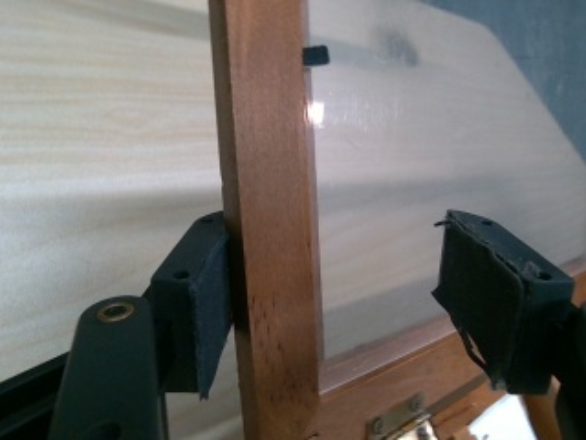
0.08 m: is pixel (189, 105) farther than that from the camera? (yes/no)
Yes.
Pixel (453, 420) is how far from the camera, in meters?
Somewhere near 0.115 m.
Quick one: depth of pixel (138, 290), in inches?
Close to 5.7 in.
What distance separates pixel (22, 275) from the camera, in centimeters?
That's 12.9 cm.
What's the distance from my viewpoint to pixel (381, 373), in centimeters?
I'd say 9.8 cm.
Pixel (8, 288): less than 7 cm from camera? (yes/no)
No.
